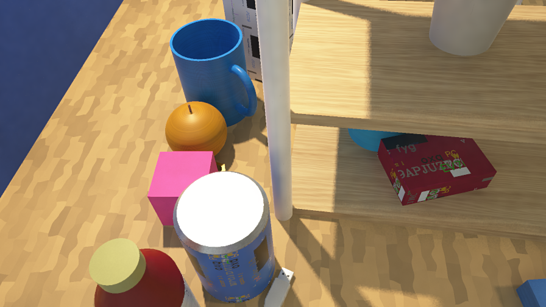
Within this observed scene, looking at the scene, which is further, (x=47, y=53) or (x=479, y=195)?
(x=47, y=53)

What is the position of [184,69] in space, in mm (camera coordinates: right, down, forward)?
(-99, -94, 436)

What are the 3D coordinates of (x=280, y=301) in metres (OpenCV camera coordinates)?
(0.007, 0.133, 0.350)

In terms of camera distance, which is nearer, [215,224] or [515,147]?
[215,224]

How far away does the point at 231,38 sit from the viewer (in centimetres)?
48.0

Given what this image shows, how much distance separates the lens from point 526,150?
1.443 ft

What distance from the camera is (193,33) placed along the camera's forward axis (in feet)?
1.568

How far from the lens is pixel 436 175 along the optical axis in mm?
389

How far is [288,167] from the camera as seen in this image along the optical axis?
345 millimetres

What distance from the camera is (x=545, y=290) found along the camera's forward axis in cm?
33.0

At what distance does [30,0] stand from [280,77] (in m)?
0.403

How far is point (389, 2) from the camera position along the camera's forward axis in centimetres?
39.2

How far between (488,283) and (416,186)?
0.352ft

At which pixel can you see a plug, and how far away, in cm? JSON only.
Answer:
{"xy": [279, 289], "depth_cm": 35.7}

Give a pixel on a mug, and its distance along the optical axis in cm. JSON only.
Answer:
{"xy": [215, 72], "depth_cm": 43.3}

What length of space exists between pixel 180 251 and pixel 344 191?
0.181 metres

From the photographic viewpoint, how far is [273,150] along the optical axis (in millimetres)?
323

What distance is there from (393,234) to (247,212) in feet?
0.585

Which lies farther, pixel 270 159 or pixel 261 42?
pixel 270 159

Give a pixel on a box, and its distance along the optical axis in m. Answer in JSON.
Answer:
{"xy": [433, 166], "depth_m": 0.395}

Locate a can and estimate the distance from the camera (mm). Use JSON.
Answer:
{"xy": [227, 234], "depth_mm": 281}
